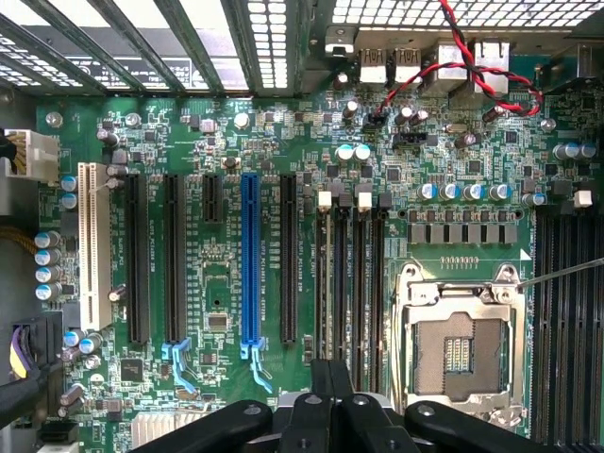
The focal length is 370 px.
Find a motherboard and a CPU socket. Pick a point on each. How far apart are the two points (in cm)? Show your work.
Motherboard: at (248, 240), depth ≈ 19.7 cm
CPU socket: at (462, 330), depth ≈ 20.8 cm
Difference in the image plane ≈ 12.9 cm
Depth difference = 20.8 - 19.7 = 1.1 cm
Total distance = sqrt(difference in the image plane^2 + depth difference^2) = sqrt(12.9^2 + 1.1^2) = 12.9 cm
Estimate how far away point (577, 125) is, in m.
0.208
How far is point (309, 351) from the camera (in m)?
0.208
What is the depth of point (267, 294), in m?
0.206
